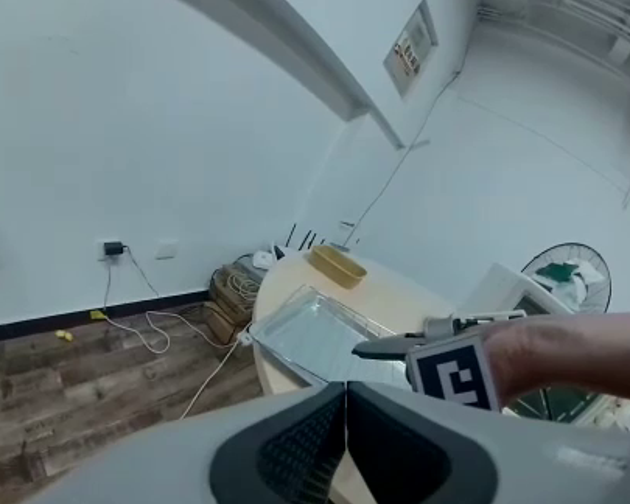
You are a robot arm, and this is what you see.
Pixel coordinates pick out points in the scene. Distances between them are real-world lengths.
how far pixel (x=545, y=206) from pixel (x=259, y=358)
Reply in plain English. The direct distance between pixel (x=545, y=206) and pixel (x=259, y=358) works out to 207.9 cm.
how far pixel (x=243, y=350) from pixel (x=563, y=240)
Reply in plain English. The direct distance between pixel (x=243, y=350) and pixel (x=563, y=240) works out to 230.0 cm.
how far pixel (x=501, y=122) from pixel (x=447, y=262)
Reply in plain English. The direct distance between pixel (x=501, y=122) and pixel (x=447, y=262) works out to 125.5 cm.
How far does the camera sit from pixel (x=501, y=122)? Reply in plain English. In camera coordinates, pixel (x=501, y=122) has a depth of 141.8 cm.
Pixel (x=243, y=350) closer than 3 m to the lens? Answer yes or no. yes
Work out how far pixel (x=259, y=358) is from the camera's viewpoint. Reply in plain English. Looking through the camera, pixel (x=259, y=358) is about 30.1 cm away.
